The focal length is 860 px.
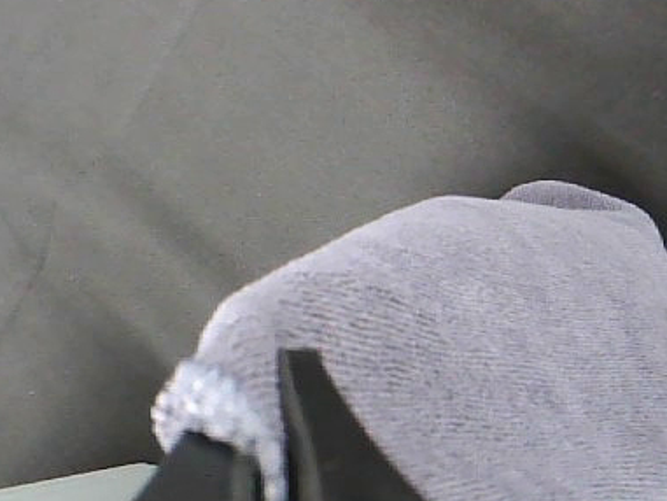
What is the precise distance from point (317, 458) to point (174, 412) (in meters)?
0.020

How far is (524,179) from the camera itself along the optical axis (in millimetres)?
424

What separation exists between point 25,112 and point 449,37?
1.056 feet

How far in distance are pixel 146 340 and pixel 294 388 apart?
448 mm

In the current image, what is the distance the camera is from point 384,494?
0.084m

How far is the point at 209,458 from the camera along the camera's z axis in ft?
0.294

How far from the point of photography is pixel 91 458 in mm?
555

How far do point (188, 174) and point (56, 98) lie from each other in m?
0.134

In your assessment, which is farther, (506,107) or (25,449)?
(25,449)

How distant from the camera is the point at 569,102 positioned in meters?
0.414

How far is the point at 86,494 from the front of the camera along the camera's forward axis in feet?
1.515

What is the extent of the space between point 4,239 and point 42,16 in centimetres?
16.2

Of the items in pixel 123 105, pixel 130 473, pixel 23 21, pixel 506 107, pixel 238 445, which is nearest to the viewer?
pixel 238 445

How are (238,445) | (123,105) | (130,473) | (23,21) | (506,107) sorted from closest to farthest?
(238,445), (506,107), (130,473), (123,105), (23,21)

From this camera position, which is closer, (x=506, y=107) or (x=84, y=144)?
(x=506, y=107)

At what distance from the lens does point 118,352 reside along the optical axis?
547 mm

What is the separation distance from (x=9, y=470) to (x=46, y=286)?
129 mm

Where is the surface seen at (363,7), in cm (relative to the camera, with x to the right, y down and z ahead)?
(1.7, -13.3, 47.0)

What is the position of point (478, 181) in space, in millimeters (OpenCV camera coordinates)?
(72, -35, 435)

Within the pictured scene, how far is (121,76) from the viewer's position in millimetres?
557

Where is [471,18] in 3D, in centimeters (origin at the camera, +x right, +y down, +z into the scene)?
(7.0, -11.8, 43.9)

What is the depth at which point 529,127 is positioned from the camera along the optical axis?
42.3 cm

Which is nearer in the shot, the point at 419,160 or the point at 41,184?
the point at 419,160
